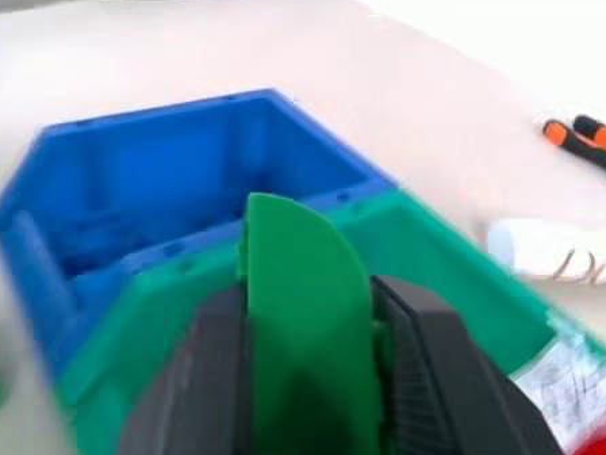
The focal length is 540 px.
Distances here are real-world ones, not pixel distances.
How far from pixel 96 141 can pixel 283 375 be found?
238 millimetres

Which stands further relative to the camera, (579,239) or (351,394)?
(579,239)

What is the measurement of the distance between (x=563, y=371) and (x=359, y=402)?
0.498 feet

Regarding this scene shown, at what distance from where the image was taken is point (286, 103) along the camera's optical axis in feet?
1.091

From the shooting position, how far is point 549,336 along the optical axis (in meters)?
0.224

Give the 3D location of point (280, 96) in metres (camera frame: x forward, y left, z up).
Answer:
(0.338, 0.014, 0.081)

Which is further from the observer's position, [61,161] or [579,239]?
[579,239]

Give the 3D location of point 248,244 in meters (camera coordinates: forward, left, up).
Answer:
(0.092, 0.009, -0.003)

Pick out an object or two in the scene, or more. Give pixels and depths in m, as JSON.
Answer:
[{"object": "green brick", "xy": [306, 375], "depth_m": 0.079}]

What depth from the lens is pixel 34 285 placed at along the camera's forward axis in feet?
0.780

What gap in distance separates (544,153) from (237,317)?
51.6 cm

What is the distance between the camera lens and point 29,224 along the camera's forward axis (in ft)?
0.841

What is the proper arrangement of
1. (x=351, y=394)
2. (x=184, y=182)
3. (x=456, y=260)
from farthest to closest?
(x=184, y=182)
(x=456, y=260)
(x=351, y=394)

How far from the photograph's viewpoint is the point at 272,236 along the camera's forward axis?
9.2 cm

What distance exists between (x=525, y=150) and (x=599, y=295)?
0.205 m

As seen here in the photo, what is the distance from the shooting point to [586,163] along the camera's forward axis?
1.707ft

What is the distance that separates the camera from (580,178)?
0.494m

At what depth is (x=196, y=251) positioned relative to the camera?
0.209 metres
